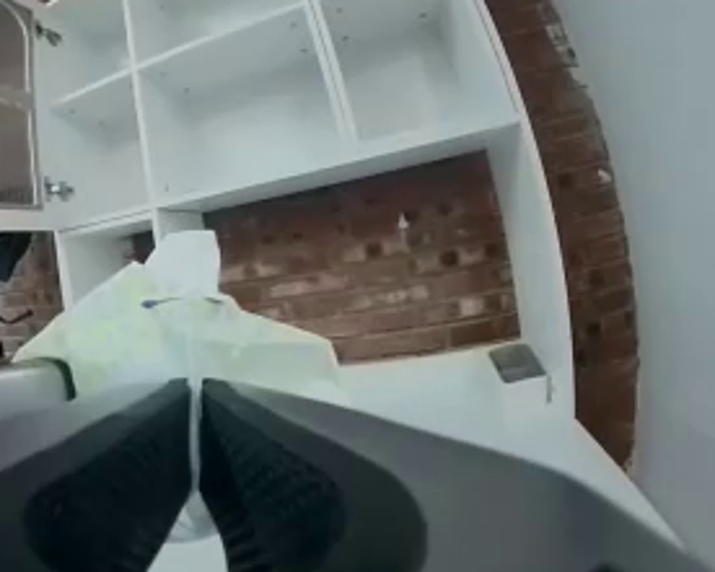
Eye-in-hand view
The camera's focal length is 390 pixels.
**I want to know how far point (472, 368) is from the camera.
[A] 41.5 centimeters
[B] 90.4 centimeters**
B

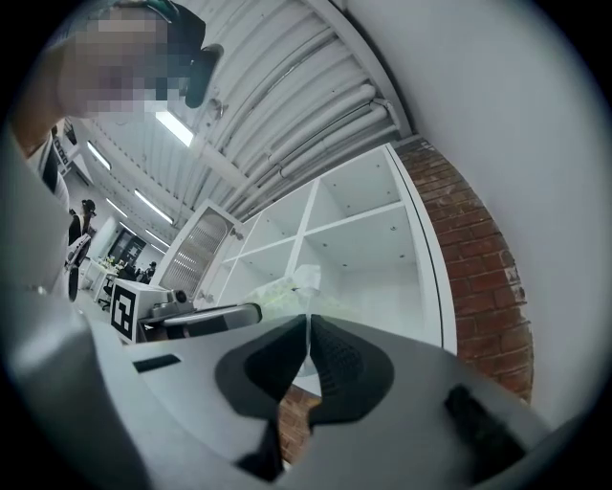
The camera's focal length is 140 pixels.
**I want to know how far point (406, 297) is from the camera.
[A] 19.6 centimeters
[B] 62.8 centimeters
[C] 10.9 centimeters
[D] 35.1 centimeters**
D

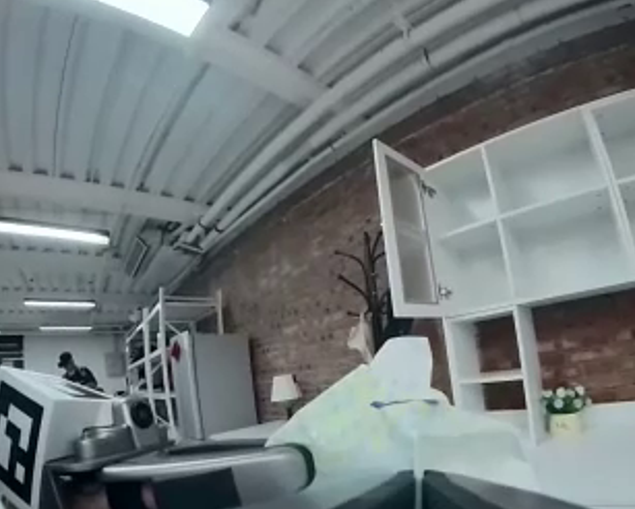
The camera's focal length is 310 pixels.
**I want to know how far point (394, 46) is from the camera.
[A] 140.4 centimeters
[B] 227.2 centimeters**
A

